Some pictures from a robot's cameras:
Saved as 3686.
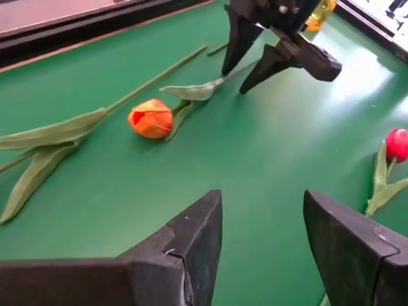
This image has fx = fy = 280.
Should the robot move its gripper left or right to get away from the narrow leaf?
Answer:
Right.
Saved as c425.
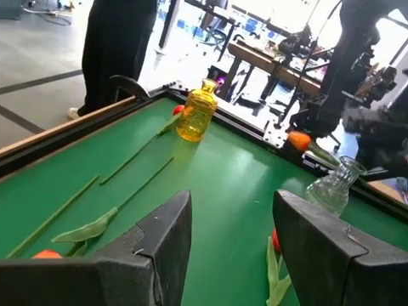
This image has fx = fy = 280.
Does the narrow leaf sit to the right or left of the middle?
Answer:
Right.
